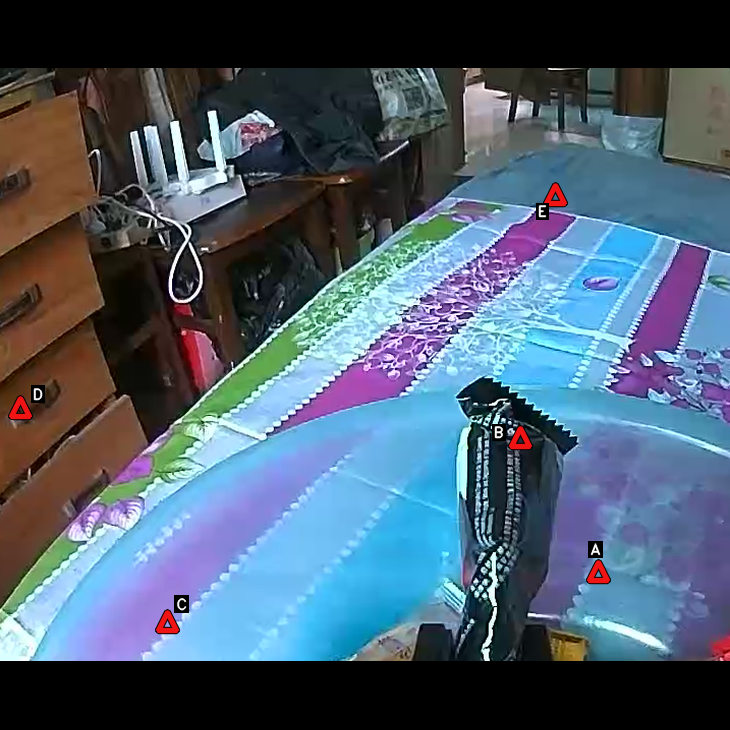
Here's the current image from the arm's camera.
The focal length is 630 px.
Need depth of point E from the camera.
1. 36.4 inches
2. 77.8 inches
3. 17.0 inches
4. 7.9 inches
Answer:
1.
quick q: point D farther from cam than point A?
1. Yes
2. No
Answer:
1.
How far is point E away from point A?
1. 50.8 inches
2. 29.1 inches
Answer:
2.
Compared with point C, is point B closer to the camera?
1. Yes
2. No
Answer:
1.
